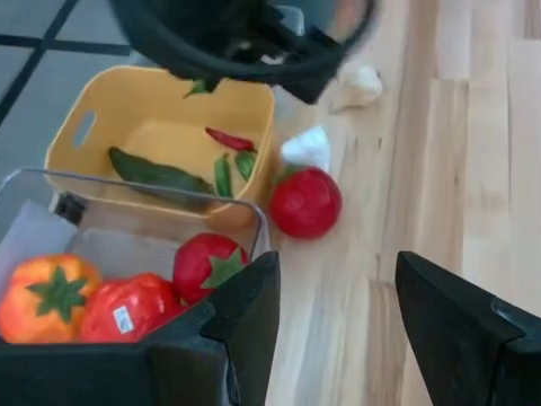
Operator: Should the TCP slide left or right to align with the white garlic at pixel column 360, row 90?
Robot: right
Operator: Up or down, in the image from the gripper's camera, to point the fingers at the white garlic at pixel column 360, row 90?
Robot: up
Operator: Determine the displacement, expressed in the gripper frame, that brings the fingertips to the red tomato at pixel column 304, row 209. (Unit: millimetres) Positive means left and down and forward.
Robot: (11, 56, 205)
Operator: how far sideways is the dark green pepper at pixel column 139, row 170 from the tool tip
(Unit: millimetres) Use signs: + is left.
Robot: 187
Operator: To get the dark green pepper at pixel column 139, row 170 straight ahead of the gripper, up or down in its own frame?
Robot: down
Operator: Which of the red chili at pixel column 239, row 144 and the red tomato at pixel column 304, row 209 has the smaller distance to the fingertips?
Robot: red tomato
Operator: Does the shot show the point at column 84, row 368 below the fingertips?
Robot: yes
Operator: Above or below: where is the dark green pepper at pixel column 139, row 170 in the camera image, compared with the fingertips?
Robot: above
